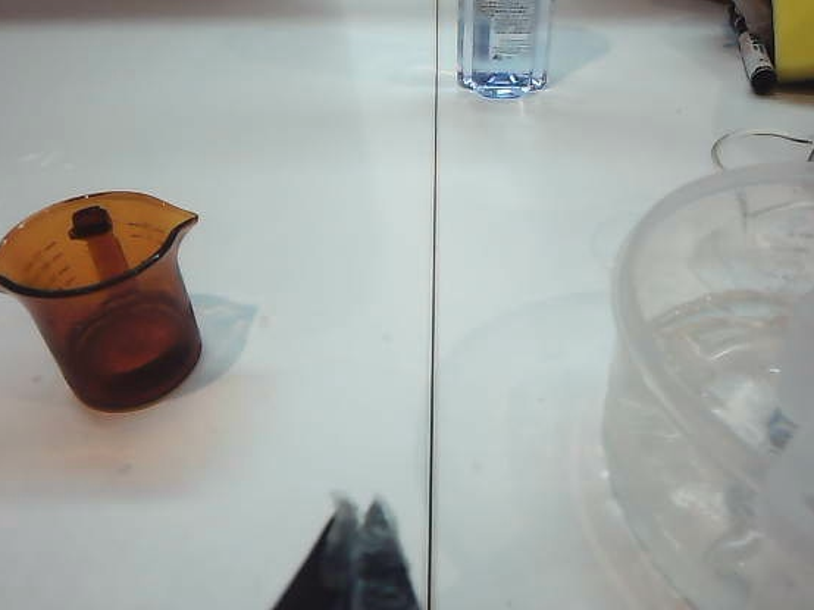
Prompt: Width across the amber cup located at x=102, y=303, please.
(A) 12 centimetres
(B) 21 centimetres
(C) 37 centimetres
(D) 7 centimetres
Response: (D) 7 centimetres

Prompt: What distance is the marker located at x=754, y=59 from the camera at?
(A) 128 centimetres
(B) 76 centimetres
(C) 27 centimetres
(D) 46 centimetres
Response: (D) 46 centimetres

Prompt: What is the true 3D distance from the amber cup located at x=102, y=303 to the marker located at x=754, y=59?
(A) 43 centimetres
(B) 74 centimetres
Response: (A) 43 centimetres

